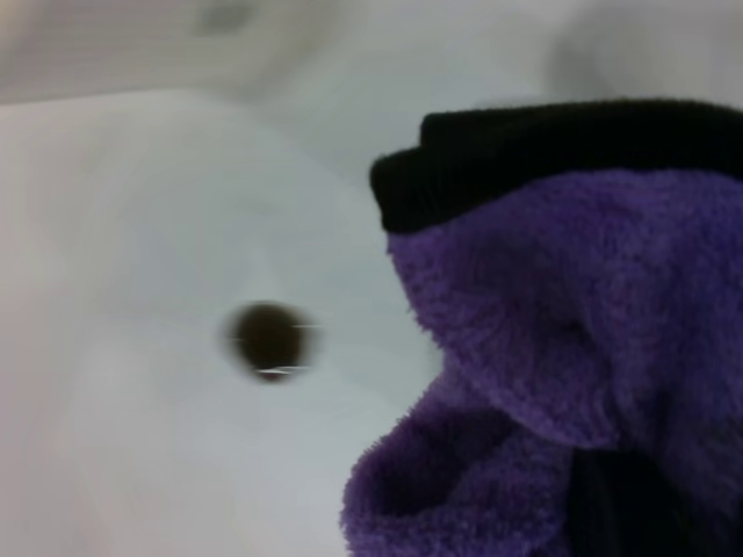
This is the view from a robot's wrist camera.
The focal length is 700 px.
width of the stain in scene: 2.7 cm.
closer: the stain or the rag: The rag.
